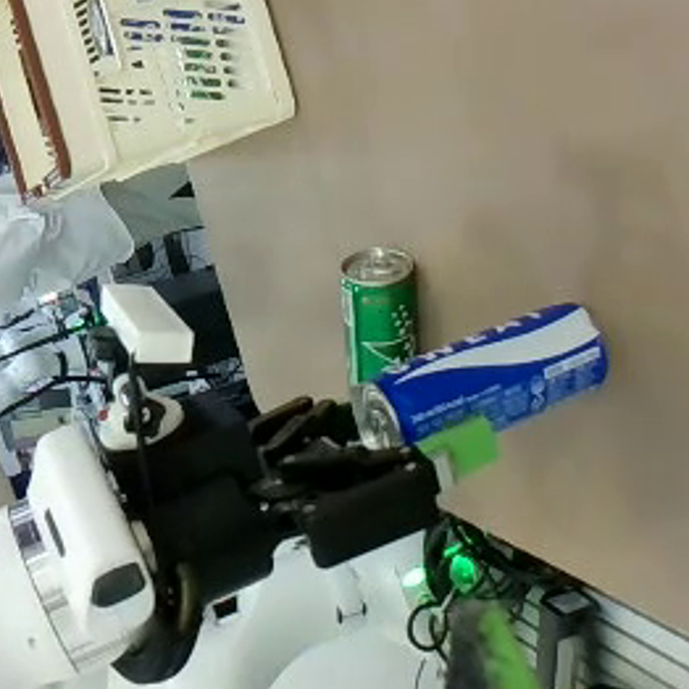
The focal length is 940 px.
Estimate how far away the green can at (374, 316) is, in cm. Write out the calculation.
True size ≈ 5.3 cm
Edges: (343, 316), (416, 316)
Size in the image = 416 − 343 = 73 px
Distance = focal length × true size ÷ size in the image = 940 × 5.3 ÷ 73 = 68.2 cm
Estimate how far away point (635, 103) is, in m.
0.393
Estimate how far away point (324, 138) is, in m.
0.740
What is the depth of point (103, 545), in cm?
37.0
